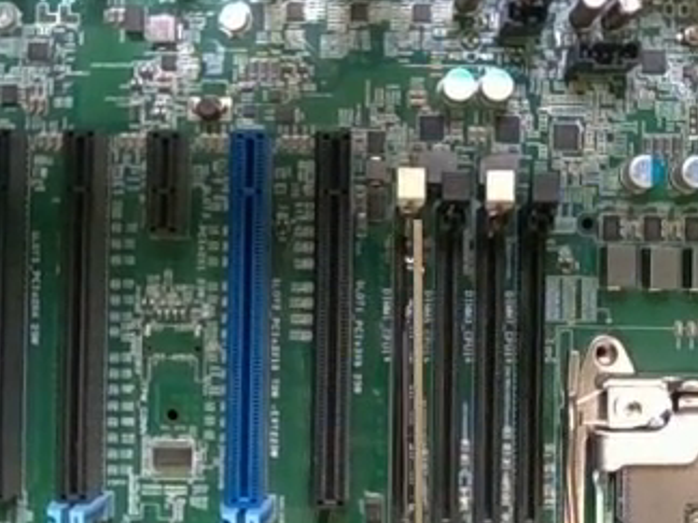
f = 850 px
pixel (11, 397) depth estimate (mm) = 209
pixel (457, 386) camera range (mm) = 209
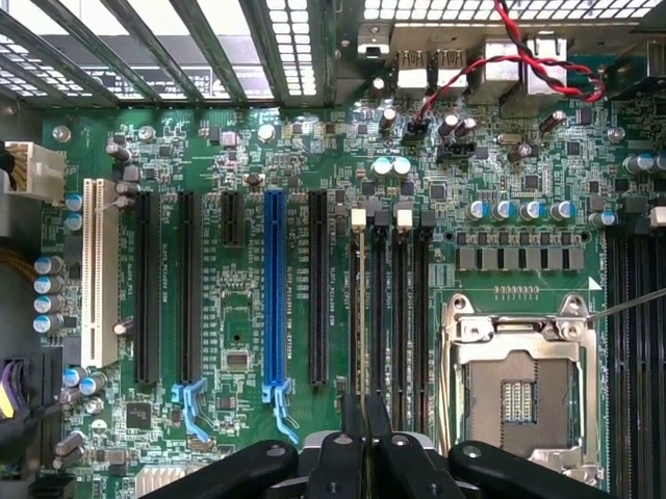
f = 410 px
pixel (142, 221) depth estimate (mm) = 192
pixel (580, 25) camera range (mm) = 165
